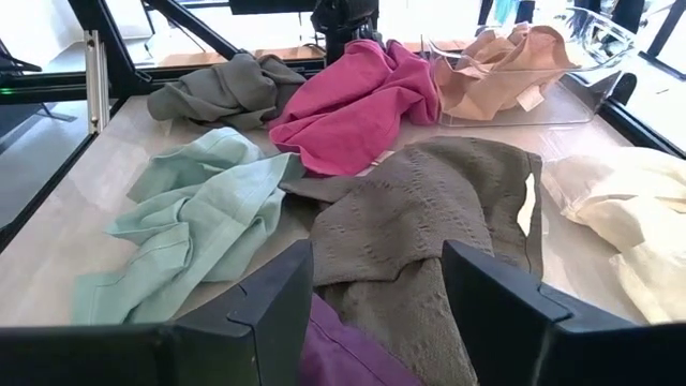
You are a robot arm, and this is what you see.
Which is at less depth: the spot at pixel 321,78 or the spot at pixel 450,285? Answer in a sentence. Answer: Comparing how far the spot at pixel 321,78 and the spot at pixel 450,285 are from the camera, the nearer is the spot at pixel 450,285.
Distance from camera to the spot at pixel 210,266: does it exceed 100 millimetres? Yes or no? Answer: Yes.
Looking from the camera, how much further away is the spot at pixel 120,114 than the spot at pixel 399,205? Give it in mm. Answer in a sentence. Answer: The depth offset of the spot at pixel 120,114 relative to the spot at pixel 399,205 is 223 millimetres.
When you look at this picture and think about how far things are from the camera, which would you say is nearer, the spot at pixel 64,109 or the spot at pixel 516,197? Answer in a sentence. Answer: Between the spot at pixel 516,197 and the spot at pixel 64,109, the nearer to the camera turns out to be the spot at pixel 516,197.
